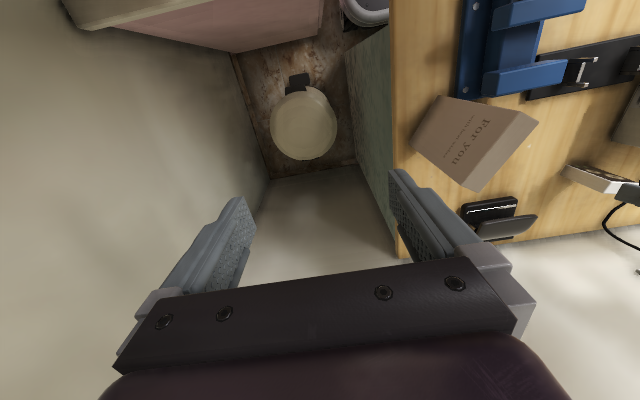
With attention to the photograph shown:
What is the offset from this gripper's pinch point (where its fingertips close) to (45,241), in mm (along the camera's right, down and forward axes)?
(-325, 49, 114)

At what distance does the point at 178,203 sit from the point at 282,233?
1.198 feet

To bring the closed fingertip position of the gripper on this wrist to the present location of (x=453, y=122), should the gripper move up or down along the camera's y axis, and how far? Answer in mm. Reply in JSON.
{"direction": "up", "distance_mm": 115}

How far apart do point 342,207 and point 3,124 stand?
2.518ft

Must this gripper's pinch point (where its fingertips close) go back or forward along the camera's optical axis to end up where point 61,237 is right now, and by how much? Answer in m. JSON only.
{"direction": "forward", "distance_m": 0.130}

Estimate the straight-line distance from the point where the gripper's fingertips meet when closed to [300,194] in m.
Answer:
0.881

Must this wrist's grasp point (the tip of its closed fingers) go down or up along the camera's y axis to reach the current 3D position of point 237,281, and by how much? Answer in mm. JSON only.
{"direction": "down", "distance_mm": 42}

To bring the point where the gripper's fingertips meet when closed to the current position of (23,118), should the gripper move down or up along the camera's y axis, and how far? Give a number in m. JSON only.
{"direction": "up", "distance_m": 0.097}

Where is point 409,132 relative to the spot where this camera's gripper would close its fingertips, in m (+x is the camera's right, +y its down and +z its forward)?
(0.172, -0.129, 0.275)

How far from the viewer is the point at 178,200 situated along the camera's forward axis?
503mm

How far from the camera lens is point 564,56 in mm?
361

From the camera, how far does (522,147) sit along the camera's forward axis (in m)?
0.447

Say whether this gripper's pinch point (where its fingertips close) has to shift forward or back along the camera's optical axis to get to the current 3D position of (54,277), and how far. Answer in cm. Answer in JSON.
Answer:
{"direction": "forward", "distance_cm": 11.7}

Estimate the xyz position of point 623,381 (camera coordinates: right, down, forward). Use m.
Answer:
(0.443, 0.265, 0.329)

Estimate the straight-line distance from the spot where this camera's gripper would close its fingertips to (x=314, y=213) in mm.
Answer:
719

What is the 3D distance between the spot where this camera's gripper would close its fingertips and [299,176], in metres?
1.072

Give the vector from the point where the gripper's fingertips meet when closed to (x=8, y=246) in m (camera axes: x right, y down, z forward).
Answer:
(-0.327, 0.048, 0.084)

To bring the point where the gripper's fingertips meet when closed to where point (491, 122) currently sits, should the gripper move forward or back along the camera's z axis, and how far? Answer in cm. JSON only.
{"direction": "forward", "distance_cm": 11.3}

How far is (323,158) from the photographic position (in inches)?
49.82

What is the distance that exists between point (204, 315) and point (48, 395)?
1.227 ft
